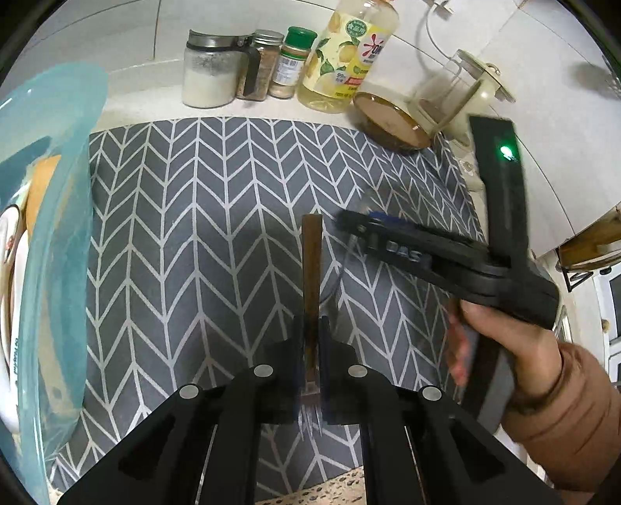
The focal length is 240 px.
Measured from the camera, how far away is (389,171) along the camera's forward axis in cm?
29.3

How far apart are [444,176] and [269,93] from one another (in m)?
0.292

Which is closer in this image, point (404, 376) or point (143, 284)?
point (143, 284)

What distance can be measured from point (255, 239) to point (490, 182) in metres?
0.164

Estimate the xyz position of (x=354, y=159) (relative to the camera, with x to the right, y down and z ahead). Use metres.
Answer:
(0.053, -0.114, 0.276)

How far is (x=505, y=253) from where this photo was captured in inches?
3.52

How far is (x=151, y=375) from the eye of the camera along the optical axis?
11.5 cm

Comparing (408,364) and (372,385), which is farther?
(408,364)

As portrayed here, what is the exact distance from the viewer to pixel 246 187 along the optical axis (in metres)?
0.203

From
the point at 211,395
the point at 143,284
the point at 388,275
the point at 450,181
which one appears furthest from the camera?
the point at 450,181

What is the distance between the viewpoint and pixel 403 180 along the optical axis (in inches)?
11.69

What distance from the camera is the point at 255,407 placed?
6.0cm

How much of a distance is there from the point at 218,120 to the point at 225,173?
0.081 meters

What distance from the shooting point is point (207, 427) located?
0.058 m

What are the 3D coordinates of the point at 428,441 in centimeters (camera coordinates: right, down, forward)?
(3.4, 5.4, 4.7)

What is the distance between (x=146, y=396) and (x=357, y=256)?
202 millimetres

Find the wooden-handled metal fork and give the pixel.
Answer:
[312, 272]

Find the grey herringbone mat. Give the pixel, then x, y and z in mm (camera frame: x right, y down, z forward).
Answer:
(194, 217), at (-91, -28, 173)

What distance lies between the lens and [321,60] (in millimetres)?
244
